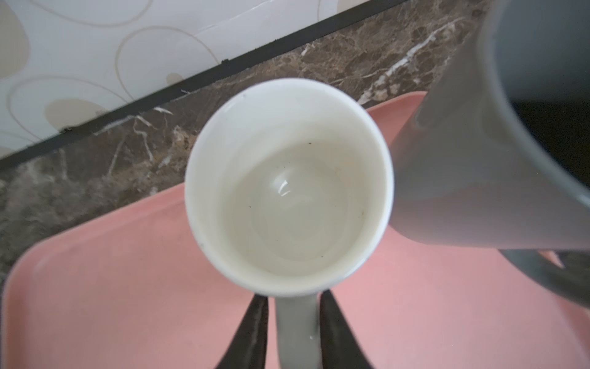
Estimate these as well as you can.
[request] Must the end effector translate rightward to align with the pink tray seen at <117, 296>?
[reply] No.
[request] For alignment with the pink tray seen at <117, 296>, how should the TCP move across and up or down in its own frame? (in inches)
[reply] 5.3 to the left, 2.3 down
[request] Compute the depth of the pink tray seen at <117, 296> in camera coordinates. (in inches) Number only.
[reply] 6.3
